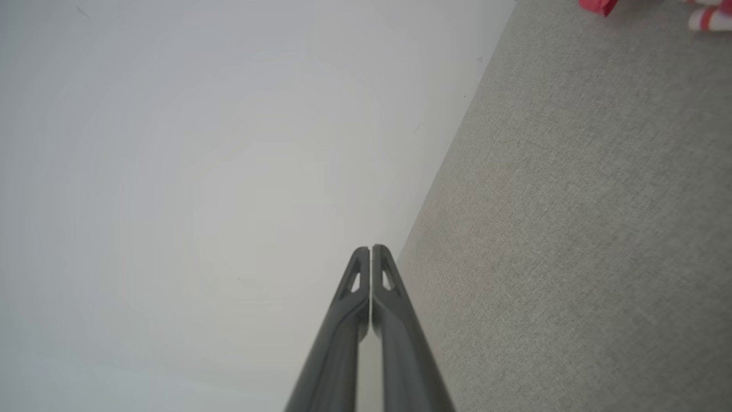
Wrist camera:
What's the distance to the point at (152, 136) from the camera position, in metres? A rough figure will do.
Approximately 0.51 m.
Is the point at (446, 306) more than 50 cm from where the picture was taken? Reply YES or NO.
NO.
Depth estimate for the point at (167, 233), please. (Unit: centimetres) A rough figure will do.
Approximately 60 cm.
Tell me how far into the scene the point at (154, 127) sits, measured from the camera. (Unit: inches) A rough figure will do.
Approximately 20 in.
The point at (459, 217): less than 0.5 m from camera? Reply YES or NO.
YES.
